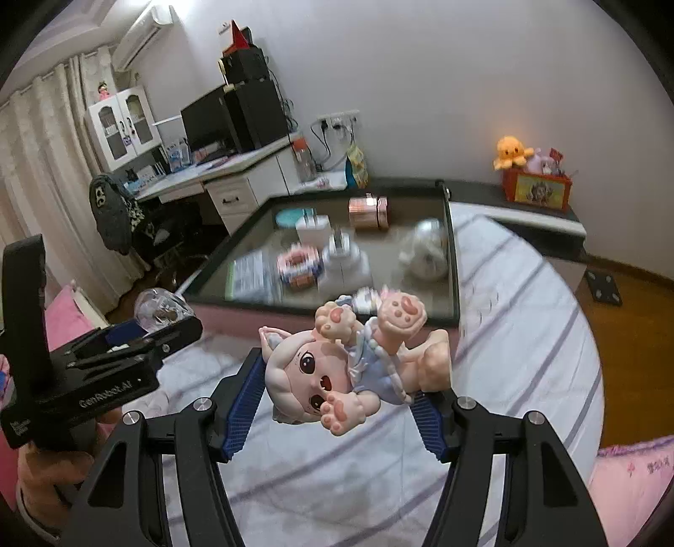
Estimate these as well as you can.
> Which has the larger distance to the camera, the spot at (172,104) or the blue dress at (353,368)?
spot at (172,104)
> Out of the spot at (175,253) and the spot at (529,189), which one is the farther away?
spot at (175,253)
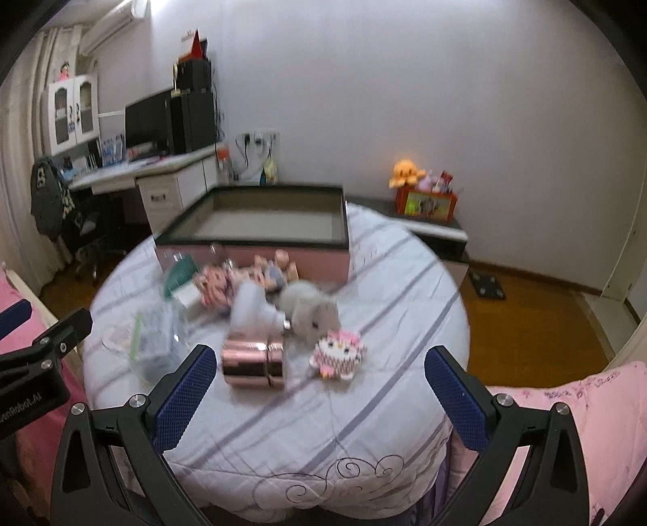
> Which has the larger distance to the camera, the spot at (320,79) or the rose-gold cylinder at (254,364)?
spot at (320,79)
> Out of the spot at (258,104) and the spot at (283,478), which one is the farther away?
spot at (258,104)
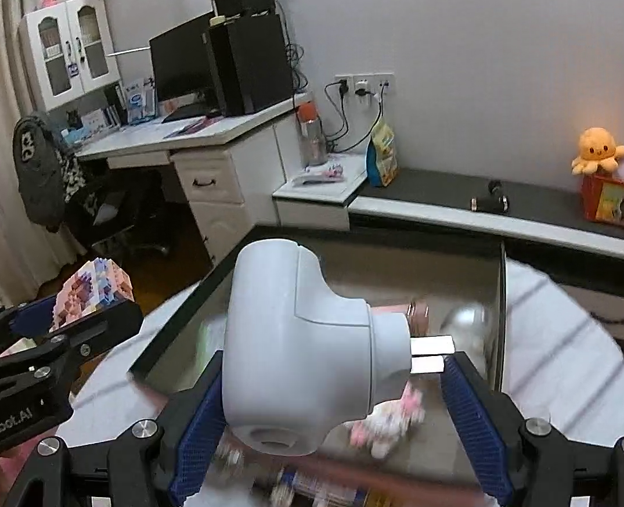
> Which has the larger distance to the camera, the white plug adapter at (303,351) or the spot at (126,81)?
spot at (126,81)
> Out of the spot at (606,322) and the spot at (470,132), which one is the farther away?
spot at (470,132)
